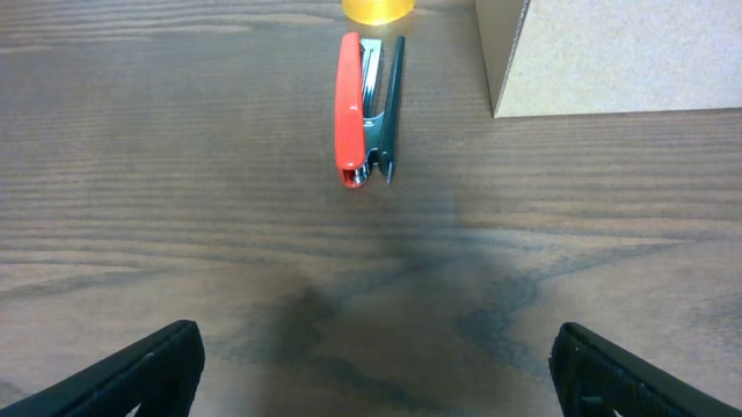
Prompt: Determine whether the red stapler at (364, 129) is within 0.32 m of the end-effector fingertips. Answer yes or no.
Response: yes

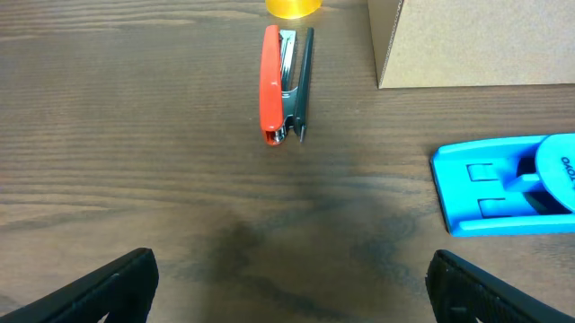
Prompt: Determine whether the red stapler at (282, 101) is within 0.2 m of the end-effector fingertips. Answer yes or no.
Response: yes

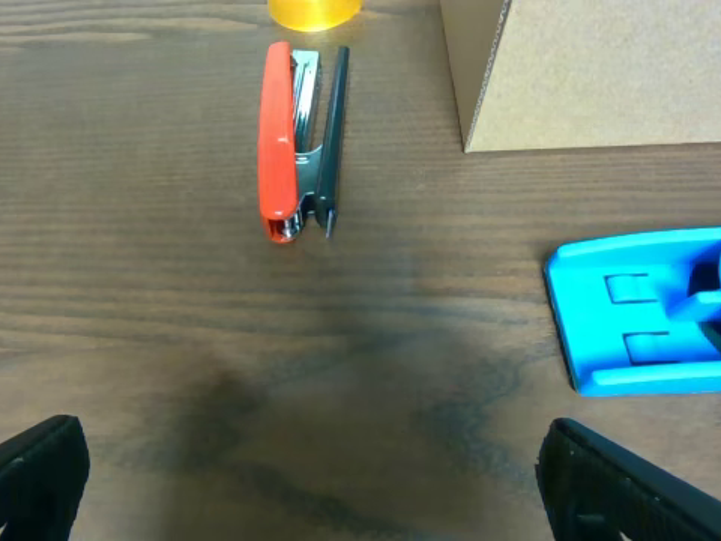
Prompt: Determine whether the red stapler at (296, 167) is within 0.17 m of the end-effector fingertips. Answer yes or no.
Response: yes

